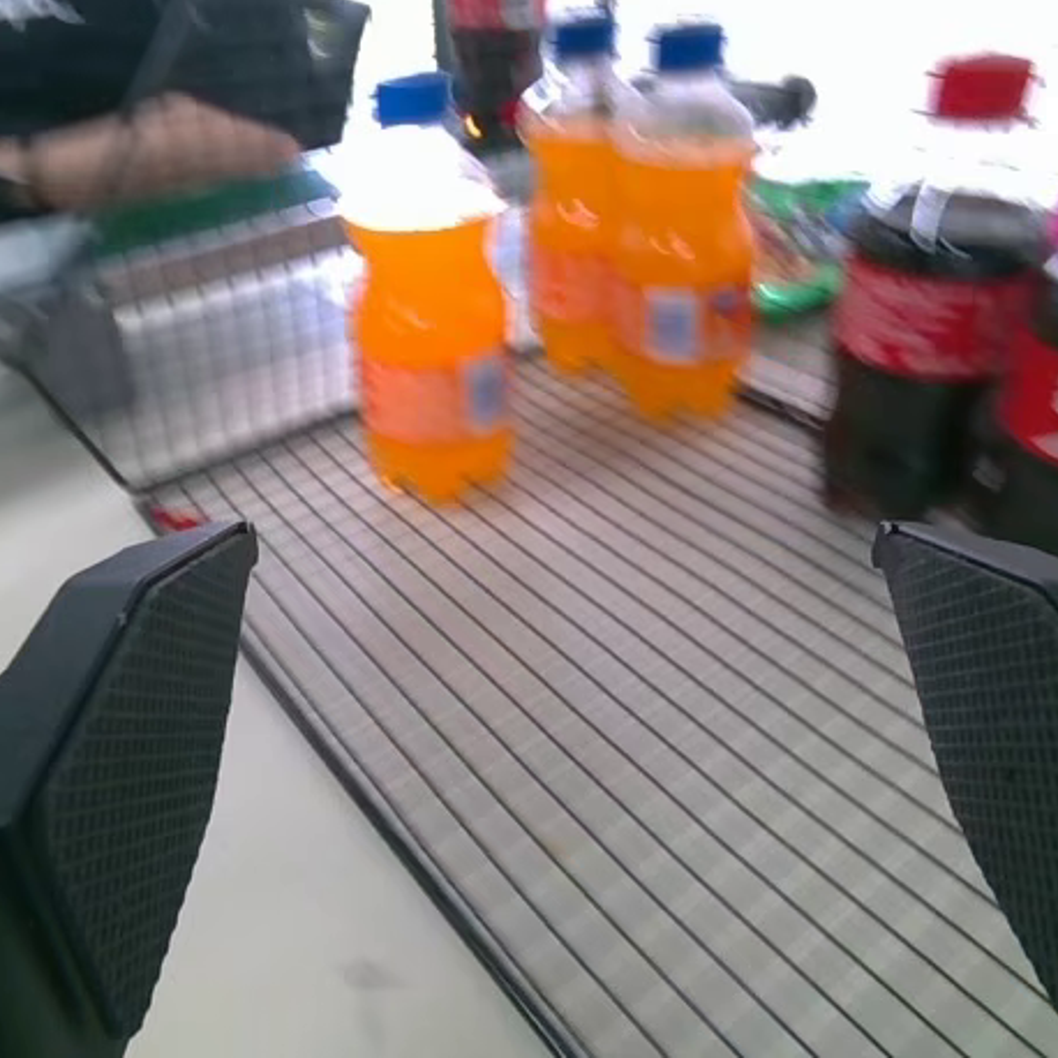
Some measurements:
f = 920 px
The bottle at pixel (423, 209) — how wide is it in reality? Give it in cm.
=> 5.4 centimeters or so.
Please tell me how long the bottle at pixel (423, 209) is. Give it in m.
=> 0.161 meters or so.
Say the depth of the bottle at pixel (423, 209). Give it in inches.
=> It's 12.5 inches away.
